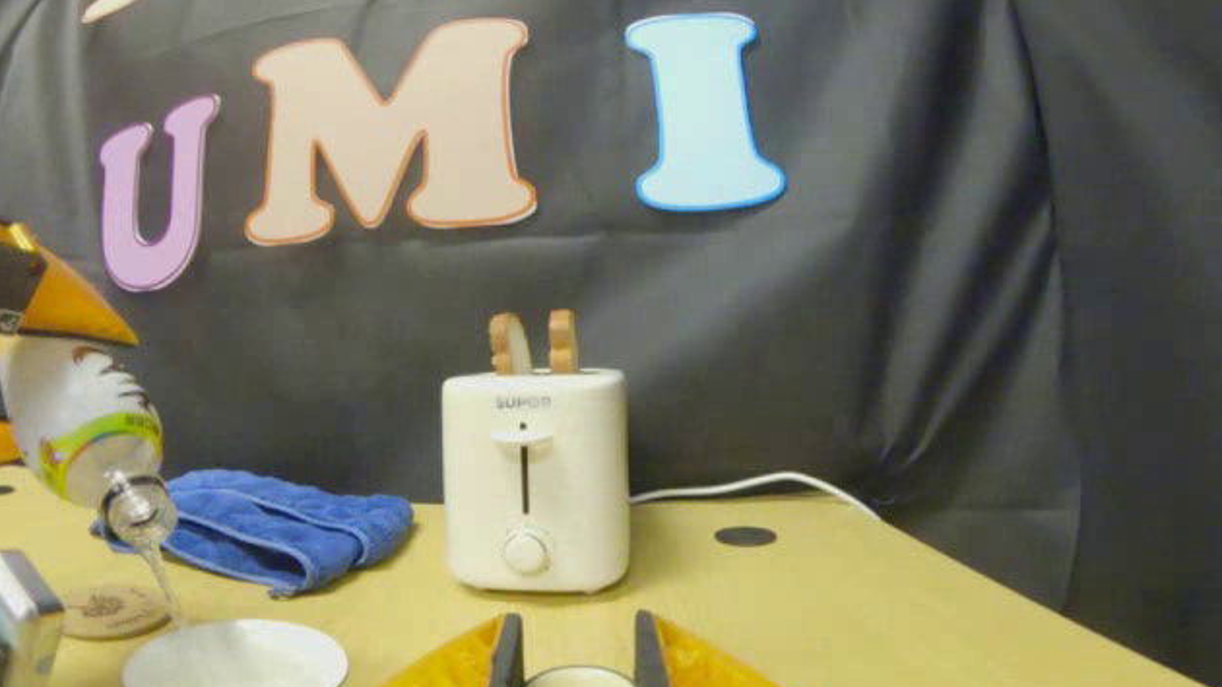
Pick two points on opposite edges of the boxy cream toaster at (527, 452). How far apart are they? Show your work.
True size ≈ 12.4 cm
Opposite edges: (444, 455), (626, 450)
Size in the image = √((626 − 444)² + (455 − 450)²) = 182 px
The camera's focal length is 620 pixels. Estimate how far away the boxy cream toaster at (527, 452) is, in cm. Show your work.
Distance from the camera = focal length × true size ÷ size in the image = 620 × 12.4 ÷ 182 = 42.2 cm
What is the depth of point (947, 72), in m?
0.579
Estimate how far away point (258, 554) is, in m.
0.412
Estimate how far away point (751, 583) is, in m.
0.409
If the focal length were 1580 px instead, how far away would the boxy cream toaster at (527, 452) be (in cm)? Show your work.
Distance from the camera = focal length × true size ÷ size in the image = 1580 × 12.4 ÷ 182 = 107.6 cm
